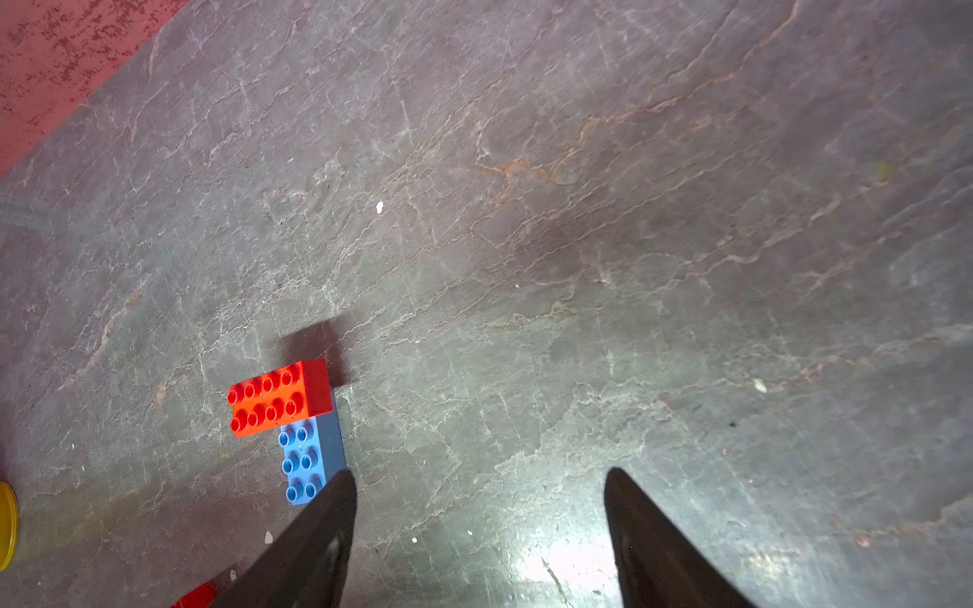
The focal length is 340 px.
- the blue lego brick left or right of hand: Left.
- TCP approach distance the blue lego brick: 9.5 cm.
